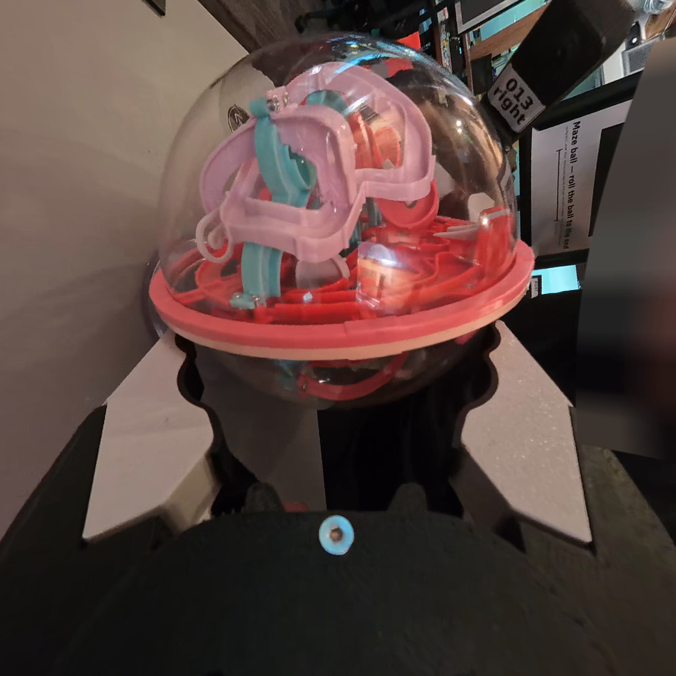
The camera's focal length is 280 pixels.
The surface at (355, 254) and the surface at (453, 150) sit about 48 mm from each other.
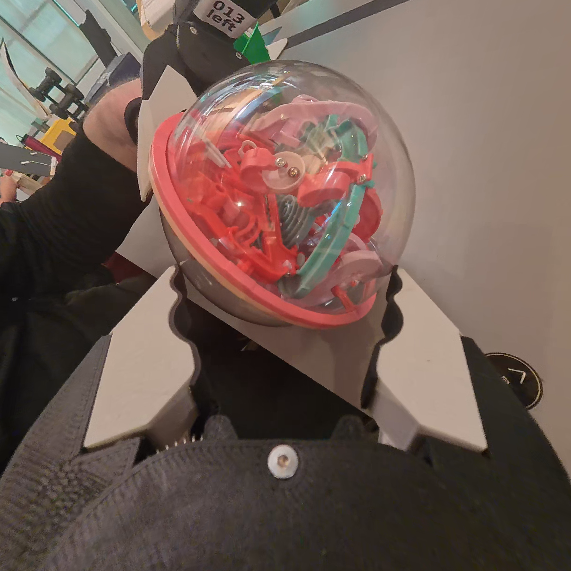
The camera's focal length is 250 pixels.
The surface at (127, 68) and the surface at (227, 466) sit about 952 mm from each other.
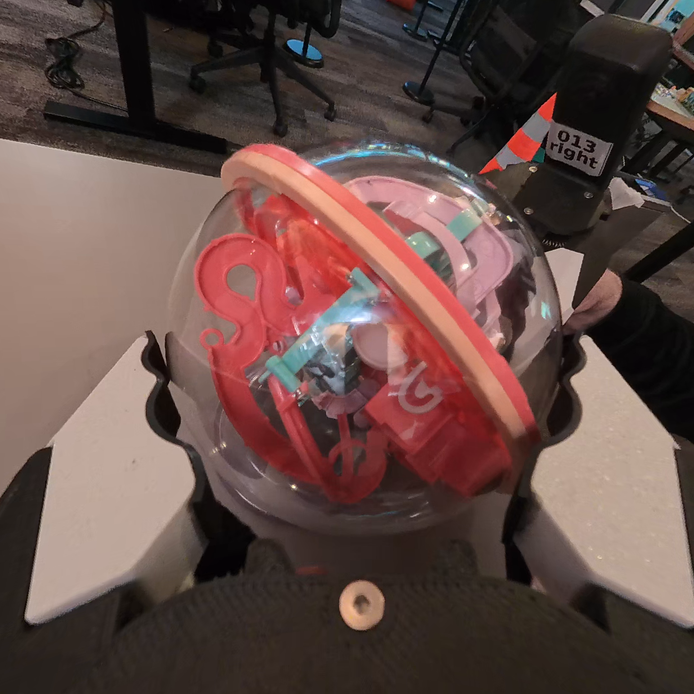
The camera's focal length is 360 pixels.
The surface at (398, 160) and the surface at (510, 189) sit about 153 mm from each other.
